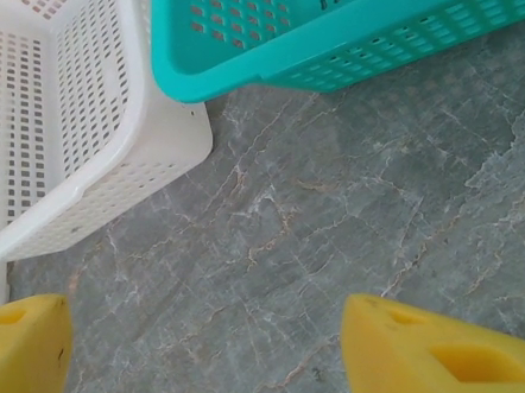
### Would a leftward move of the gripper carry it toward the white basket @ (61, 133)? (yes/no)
yes

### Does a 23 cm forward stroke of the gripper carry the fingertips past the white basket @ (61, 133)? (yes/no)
no

